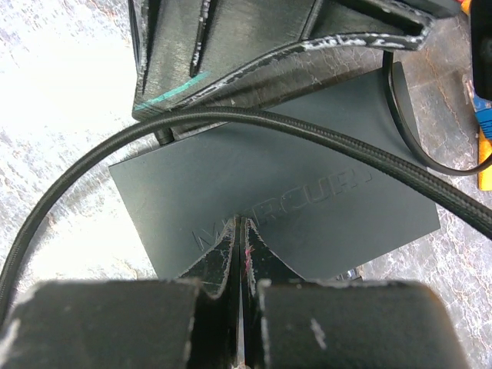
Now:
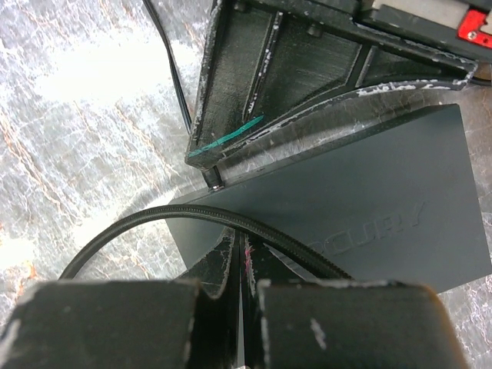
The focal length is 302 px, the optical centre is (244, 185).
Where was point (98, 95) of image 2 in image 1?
[44, 57]
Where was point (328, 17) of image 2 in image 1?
out of view
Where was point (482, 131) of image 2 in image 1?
[428, 86]
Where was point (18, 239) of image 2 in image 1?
out of view
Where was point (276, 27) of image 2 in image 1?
out of view
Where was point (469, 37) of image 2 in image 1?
out of view
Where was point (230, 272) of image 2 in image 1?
on the gripper
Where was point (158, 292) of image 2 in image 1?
on the gripper
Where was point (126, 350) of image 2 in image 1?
on the gripper
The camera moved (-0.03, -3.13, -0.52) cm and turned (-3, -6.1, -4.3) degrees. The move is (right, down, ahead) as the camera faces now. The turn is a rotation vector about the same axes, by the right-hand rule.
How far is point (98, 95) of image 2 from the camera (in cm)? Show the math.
In image 1: (44, 57)
Lens distortion: small
Corrected for the turn = (44, 57) rotated by (3, 6.1, 4.3) degrees = (93, 33)
Disparity in y = 33 - 95 = -62 px
Pixels from centre = 33 - 185 = -152 px
Depth = (focal length × move down - pixels from centre × move ahead) / disparity = (302 × (-3.13) - (-152) × (-0.52)) / (-62) = (-945.26 - 79.04) / (-62) = -1024.3 / (-62) = 16.5 cm
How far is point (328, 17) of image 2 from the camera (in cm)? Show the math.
In image 1: out of view, so can't triangulate
Depth ≈ 10.3 cm
